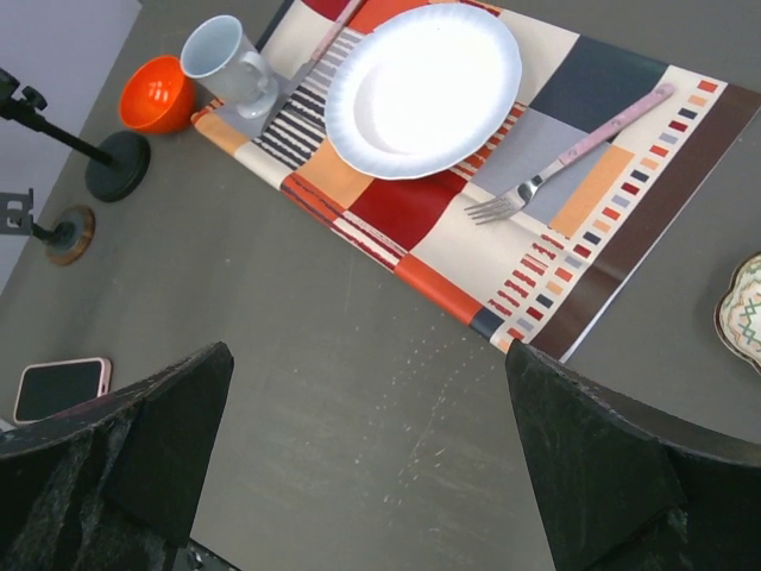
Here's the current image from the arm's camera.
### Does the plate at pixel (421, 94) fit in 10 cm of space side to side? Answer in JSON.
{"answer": false}

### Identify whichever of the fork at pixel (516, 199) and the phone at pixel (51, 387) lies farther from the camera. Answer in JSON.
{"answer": "phone"}

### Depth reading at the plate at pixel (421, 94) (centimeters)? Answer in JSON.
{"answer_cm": 50.1}

